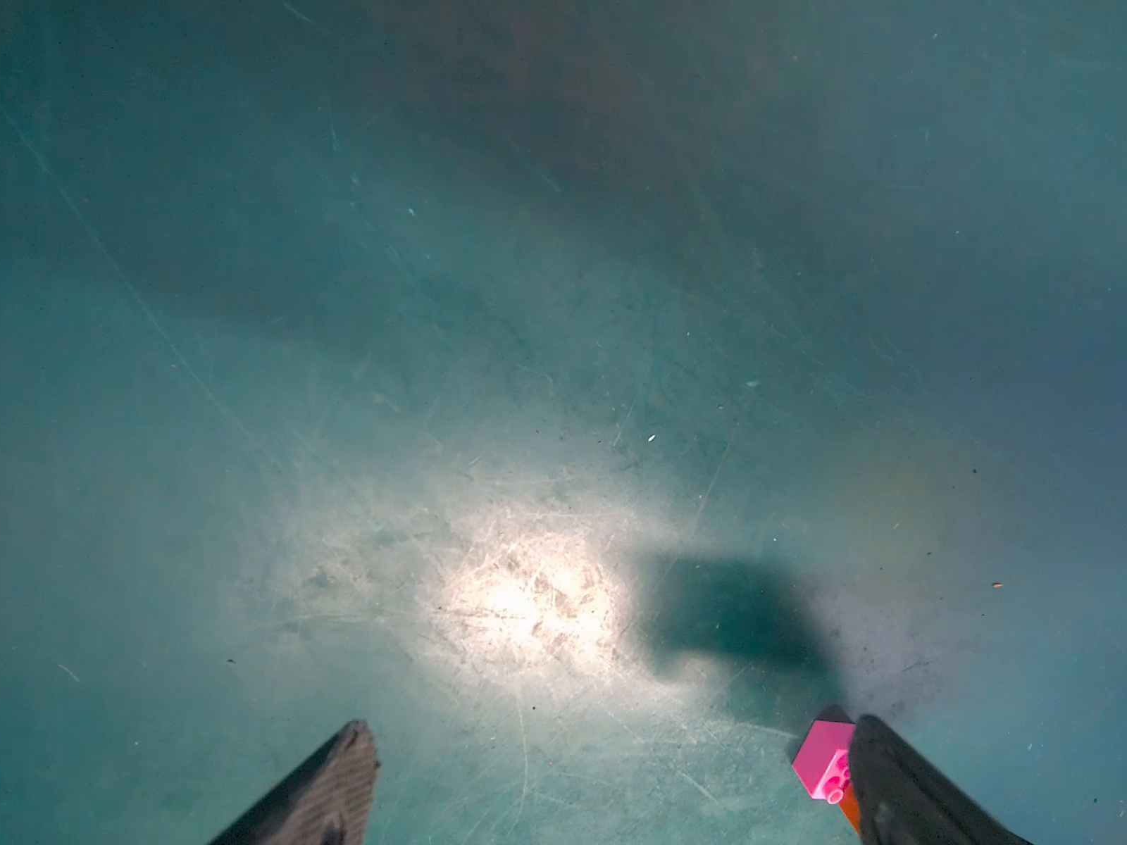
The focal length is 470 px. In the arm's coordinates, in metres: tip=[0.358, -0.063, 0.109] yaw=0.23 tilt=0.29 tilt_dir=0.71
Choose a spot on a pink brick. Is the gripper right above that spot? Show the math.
Pink brick: at (823, 761)
Spot straight below the gripper: (552, 494)
Error right in the image ≈ 0.137 m
Error up in the image ≈ -0.164 m
Image right, in the arm's axes = (cos(yaw), sin(yaw)) = (cos(0.23), sin(0.23)) = (0.974, 0.228)
Image up, in the arm's axes = (-sin(yaw), cos(yaw)) = (-0.228, 0.974)
Move = error right · image right + error up · image up = 0.137 · (0.974, 0.228) + (-0.164) · (-0.228, 0.974) = (0.171, -0.128) m
Target = tip + move = (0.358, -0.063) + (0.171, -0.128) = (0.529, -0.191) m
Length of the move = √(0.171² + (-0.128)²) = 0.214 m
Lined up (within 0.02 m)? 0.214 ≥ 0.02, so no
